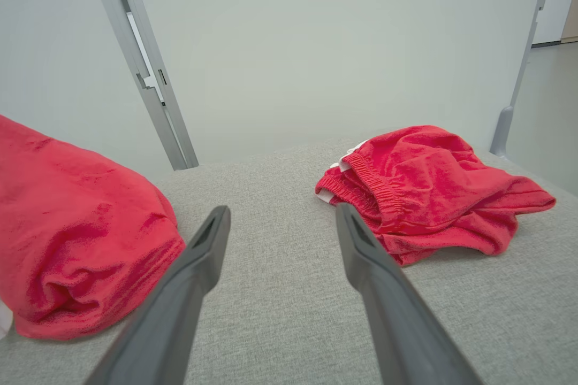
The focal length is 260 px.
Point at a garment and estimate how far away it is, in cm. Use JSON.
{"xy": [436, 201], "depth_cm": 21.5}
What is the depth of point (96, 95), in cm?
63.3
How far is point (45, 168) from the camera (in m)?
0.23
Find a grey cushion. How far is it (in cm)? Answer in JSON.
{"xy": [522, 303], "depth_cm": 17.5}
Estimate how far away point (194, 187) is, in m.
0.38
